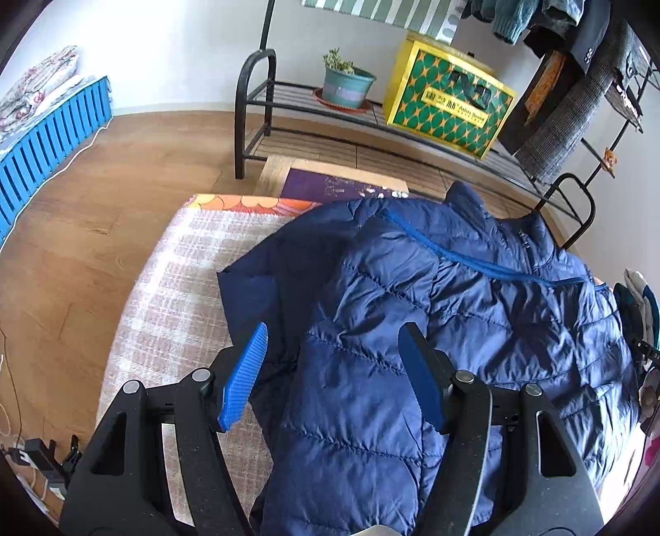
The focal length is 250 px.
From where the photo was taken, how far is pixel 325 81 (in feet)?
1.98

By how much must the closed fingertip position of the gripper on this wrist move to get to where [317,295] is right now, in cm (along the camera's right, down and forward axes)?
(-1.0, -0.9, 5.6)

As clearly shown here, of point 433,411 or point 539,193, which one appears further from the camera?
point 539,193

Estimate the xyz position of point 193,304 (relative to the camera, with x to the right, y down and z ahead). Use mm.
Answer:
(-121, 38, 198)

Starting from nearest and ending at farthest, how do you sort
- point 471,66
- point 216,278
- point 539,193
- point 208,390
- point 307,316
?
point 208,390 → point 307,316 → point 216,278 → point 471,66 → point 539,193

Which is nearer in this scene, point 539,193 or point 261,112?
point 539,193

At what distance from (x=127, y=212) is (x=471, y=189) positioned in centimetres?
86.8

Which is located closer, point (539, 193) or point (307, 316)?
point (307, 316)

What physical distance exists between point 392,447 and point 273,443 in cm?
7.5

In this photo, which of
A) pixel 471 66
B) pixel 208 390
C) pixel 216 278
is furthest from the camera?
pixel 471 66

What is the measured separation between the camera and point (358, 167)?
35.93 inches

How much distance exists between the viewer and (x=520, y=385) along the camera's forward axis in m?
0.16

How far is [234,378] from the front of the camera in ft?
0.23

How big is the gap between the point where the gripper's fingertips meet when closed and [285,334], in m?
0.06

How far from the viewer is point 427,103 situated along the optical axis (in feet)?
1.85

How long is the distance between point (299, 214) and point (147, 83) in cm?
141.0

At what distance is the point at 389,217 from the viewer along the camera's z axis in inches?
9.75

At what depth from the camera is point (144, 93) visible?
0.88 m

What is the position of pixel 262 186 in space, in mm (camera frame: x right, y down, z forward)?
(-163, -178, 572)

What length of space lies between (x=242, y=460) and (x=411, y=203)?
30.2cm

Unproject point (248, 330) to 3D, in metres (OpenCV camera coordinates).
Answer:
(-0.034, 0.029, 0.098)

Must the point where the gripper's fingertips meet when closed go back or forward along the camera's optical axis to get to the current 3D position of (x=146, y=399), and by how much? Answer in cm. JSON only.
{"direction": "back", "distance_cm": 7.4}

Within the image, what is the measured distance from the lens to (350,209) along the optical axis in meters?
0.26

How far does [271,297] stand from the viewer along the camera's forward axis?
188 mm

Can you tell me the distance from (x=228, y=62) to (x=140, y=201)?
0.76 meters

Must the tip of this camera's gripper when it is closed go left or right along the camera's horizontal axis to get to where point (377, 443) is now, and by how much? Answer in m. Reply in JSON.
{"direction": "right", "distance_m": 0.029}

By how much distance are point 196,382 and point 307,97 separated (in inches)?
33.95
